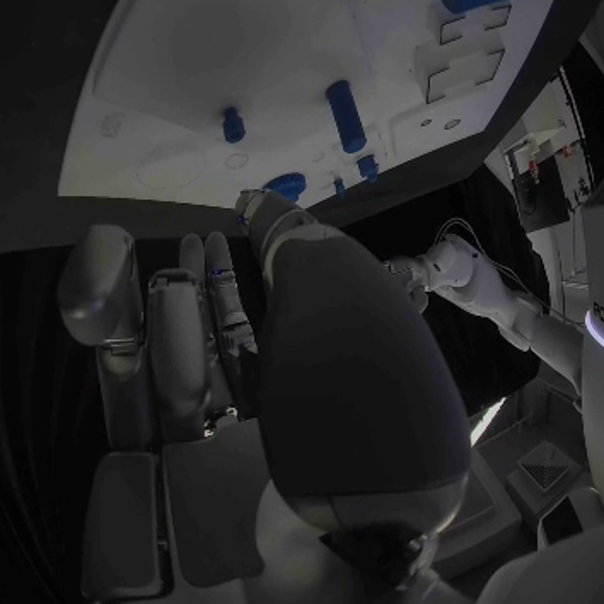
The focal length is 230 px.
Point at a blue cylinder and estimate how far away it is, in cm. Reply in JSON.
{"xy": [340, 98], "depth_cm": 12.4}
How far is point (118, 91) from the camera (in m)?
0.079
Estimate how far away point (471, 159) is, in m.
0.388
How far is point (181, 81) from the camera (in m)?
0.091
